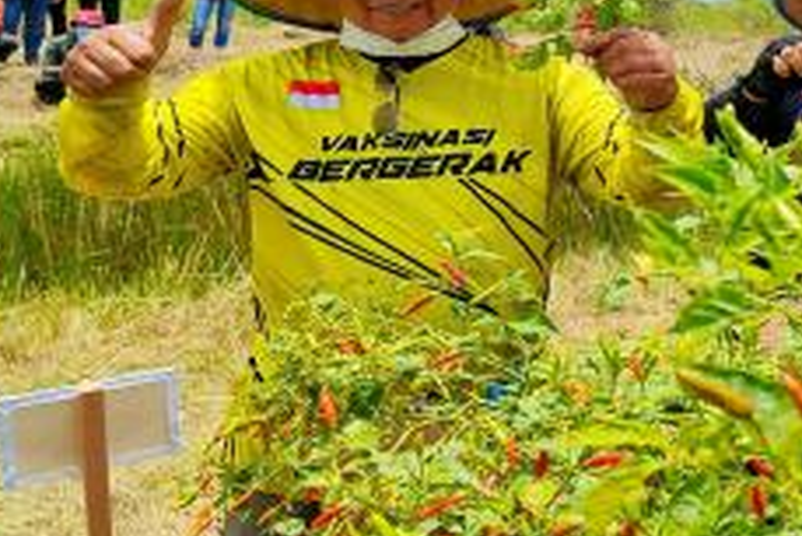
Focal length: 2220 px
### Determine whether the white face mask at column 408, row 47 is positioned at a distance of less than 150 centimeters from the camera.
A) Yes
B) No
B

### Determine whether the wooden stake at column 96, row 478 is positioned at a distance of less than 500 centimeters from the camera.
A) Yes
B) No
A

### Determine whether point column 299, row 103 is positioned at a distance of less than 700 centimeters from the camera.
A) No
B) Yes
B

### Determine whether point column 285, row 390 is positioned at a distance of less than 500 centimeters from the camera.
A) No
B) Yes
B

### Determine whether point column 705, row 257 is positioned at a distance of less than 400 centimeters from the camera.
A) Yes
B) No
A

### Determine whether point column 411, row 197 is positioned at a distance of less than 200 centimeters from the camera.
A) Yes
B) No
B

